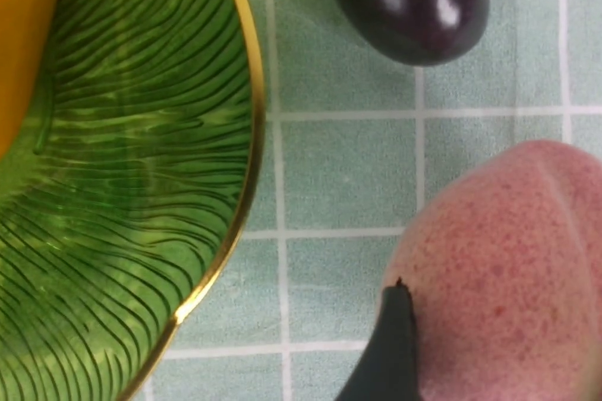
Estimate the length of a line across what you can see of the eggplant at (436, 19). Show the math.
True span ≈ 4.0 cm
Endpoints: (348, 19), (487, 19)
Apparent span = 487 - 348 = 139 px
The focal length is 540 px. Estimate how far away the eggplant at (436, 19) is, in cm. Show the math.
Depth = focal length · true span / apparent span = 540 · 4.0 / 139 = 15.5 cm
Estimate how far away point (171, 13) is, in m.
0.17
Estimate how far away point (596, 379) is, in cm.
9.4
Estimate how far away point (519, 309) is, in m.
0.10
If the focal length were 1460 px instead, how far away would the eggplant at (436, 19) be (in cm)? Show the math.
Depth = focal length · true span / apparent span = 1460 · 4.0 / 139 = 42.0 cm
